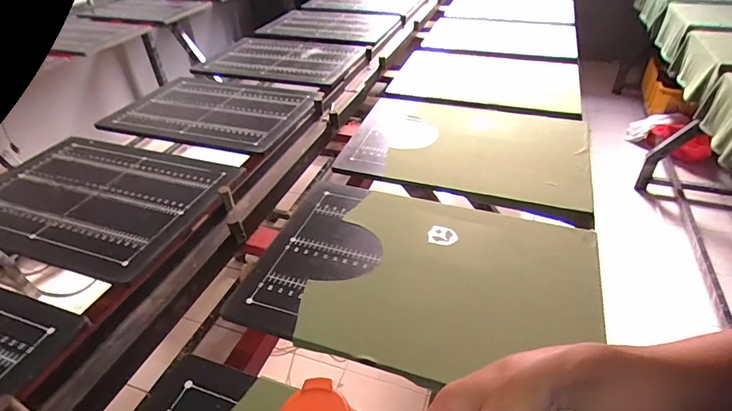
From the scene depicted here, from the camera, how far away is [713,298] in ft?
4.773

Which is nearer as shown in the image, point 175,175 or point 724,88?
point 175,175

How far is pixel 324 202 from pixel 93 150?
0.651m

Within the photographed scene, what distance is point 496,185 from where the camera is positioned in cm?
101.8

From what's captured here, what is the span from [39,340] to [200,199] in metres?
0.373

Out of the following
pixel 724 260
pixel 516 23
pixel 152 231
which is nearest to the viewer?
pixel 152 231

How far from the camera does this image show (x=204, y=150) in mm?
1113

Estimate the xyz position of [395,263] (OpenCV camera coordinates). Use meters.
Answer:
(0.051, 0.102, 0.739)

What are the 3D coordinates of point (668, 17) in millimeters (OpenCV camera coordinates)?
(1299, -807, 1801)

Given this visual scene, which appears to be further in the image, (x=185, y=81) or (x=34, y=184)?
(x=185, y=81)

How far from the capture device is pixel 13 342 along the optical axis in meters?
0.659

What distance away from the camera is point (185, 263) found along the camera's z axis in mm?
781

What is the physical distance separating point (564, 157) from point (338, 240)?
585mm

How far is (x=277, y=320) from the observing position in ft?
2.199

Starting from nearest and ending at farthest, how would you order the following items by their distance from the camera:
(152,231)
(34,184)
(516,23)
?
(152,231)
(34,184)
(516,23)

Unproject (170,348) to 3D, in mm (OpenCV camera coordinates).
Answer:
(-715, 522, 1532)

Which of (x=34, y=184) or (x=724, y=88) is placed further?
(x=724, y=88)

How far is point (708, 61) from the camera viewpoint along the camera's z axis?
1.452 m

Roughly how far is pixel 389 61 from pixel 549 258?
1.698m

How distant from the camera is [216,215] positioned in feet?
2.865

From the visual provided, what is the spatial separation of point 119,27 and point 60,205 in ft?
4.083

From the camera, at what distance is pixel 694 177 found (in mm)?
2006

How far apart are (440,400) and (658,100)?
2538mm
